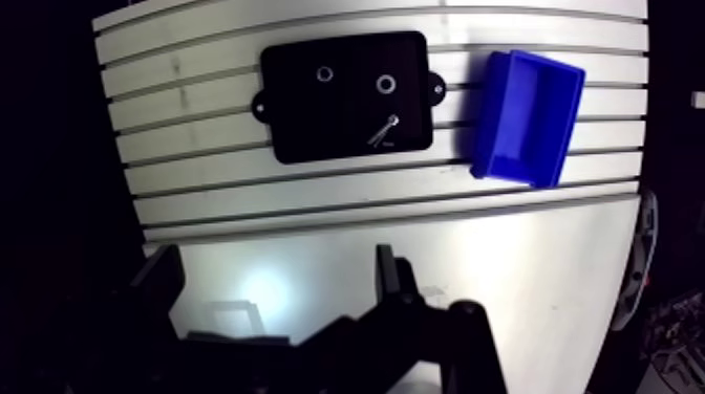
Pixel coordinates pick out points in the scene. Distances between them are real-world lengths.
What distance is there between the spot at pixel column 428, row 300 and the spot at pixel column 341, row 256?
15.5 cm
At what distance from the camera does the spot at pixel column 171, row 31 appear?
44.9 cm
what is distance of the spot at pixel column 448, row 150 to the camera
51.5 cm
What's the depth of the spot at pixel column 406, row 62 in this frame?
46.4 cm
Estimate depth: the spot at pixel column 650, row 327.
179.2 cm
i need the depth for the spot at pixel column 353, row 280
58.2 cm
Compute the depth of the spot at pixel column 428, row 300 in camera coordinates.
59.9 cm
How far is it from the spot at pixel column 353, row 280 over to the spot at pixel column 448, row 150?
23.0 cm
